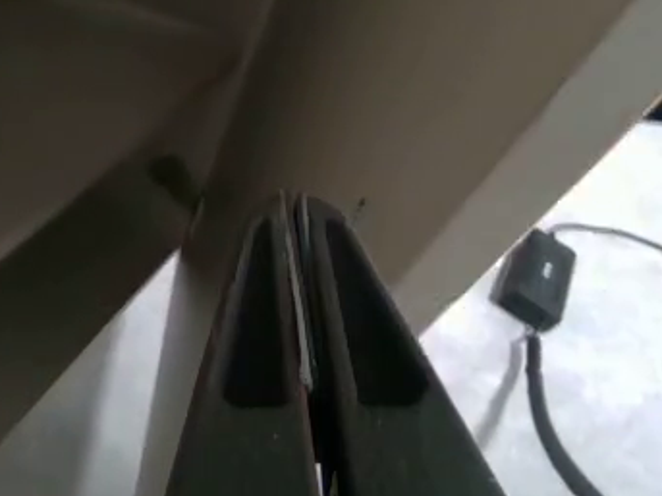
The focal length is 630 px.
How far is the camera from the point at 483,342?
1.106 meters

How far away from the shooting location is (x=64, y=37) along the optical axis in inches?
18.63

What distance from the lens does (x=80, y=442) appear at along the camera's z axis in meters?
0.662

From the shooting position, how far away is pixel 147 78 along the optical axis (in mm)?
491

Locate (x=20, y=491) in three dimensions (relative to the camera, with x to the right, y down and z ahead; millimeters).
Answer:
(-318, 250, 604)

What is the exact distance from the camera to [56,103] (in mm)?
428

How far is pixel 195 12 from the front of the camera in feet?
1.811

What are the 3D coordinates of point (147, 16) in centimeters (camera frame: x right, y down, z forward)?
(-16.3, -20.5, 53.9)

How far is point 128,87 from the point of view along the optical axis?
1.553 feet

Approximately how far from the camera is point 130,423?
0.703 m

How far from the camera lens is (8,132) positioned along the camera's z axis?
0.391 m
